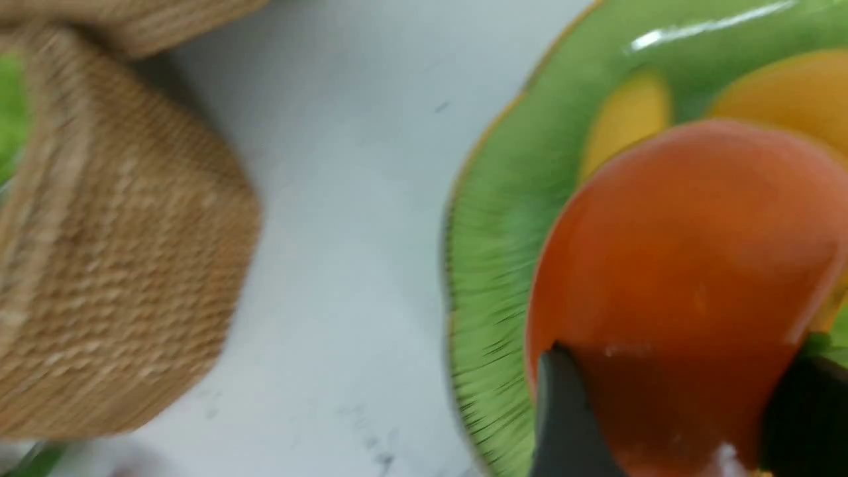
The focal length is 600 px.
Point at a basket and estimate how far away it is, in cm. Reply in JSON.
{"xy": [130, 209], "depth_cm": 25.8}
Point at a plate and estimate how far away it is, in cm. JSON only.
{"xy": [705, 42], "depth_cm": 24.9}
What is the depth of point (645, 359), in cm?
10.6
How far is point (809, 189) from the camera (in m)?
0.102
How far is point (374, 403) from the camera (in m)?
0.292
